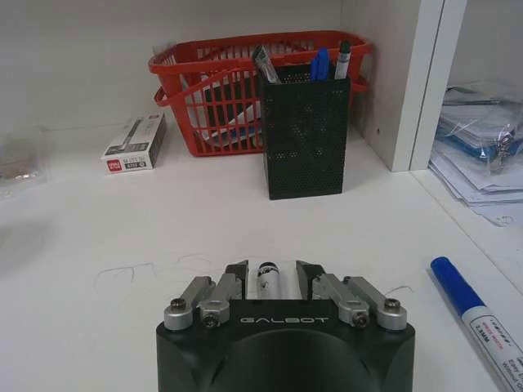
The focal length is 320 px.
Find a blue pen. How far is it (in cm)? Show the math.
Position in the image: (500, 349)
Edge pixels: (469, 331), (493, 315)
Size in pixels = sqrt((493 - 469)^2 + (331 - 315)^2) = 29 px
Actual size: about 1.6 cm
Distance = focal length * actual size / size in pixels = 320 * 1.6 / 29 = 17.7 cm
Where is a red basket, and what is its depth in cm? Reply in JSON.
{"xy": [206, 77], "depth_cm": 34.1}
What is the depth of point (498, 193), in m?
0.282
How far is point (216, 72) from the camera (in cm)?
32.8
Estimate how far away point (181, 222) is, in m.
0.296
